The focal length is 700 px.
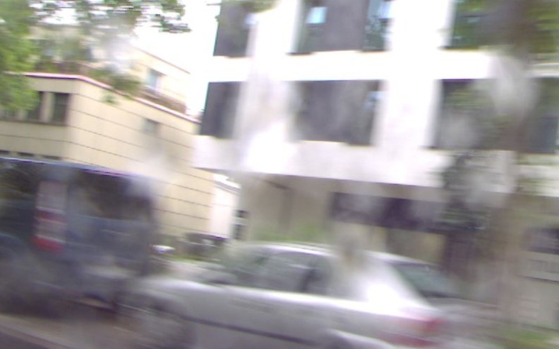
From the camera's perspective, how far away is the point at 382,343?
6.00 m

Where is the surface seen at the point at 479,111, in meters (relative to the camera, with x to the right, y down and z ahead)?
(4.87, -1.52, 16.74)

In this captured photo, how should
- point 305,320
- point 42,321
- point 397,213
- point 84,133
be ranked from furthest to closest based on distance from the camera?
1. point 84,133
2. point 397,213
3. point 42,321
4. point 305,320

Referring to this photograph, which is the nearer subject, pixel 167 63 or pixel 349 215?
pixel 349 215

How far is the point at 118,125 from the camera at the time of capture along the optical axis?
36.6 metres

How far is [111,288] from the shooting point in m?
9.76

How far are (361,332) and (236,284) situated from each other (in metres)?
1.93

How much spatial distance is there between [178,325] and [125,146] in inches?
1184

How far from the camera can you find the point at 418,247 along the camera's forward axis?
73575mm

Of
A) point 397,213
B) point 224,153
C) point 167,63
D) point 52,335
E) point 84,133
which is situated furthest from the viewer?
point 167,63

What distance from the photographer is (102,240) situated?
975cm

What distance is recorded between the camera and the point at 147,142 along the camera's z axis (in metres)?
38.2

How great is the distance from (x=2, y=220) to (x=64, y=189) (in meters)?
1.00

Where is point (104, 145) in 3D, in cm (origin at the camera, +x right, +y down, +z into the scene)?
(-795, -123, 3607)

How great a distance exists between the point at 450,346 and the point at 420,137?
1586 cm

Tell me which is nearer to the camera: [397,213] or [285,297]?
[285,297]

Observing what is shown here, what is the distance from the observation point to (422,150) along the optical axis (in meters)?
21.5

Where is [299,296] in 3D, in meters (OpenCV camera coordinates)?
(0.20, 1.14, 6.81)

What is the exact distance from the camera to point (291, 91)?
26380mm

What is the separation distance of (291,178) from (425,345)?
2322 centimetres

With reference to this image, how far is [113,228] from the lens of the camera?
9.86 m

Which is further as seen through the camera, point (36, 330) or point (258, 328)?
point (36, 330)

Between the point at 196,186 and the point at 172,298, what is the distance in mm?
33704
